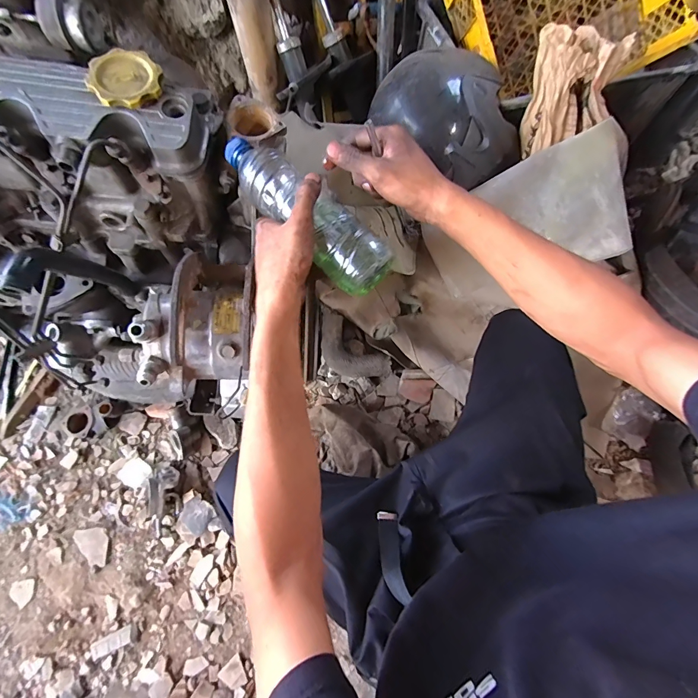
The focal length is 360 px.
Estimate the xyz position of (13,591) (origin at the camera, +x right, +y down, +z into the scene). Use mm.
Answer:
(-711, 514, 767)

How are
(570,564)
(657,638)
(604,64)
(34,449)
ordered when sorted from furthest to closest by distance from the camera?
(34,449)
(604,64)
(570,564)
(657,638)

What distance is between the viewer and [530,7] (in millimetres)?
820

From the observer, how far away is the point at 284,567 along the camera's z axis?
0.931ft

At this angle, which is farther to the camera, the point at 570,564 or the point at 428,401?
the point at 428,401

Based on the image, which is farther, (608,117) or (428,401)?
(428,401)

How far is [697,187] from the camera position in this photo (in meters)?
0.801

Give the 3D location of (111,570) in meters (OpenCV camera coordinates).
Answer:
(-0.511, 0.478, 0.779)

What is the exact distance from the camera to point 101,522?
81.2 cm

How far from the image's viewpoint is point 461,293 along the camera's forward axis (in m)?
0.867

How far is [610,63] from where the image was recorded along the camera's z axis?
614 mm

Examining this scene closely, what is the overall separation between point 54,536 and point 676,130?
73.63 inches

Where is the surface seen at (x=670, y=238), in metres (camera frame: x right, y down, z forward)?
(0.756, -0.260, 0.850)

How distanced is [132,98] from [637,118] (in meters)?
1.117

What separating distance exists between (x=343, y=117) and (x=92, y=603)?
4.403ft

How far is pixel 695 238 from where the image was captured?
82.0cm

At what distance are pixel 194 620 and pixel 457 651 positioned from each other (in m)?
0.684

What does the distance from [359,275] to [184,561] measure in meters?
0.779

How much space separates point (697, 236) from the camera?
0.818 meters

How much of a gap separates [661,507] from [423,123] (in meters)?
0.687

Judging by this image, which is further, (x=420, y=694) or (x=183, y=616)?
(x=183, y=616)

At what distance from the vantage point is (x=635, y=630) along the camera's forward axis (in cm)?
20.4

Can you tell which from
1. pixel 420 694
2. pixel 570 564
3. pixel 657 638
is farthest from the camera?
pixel 570 564
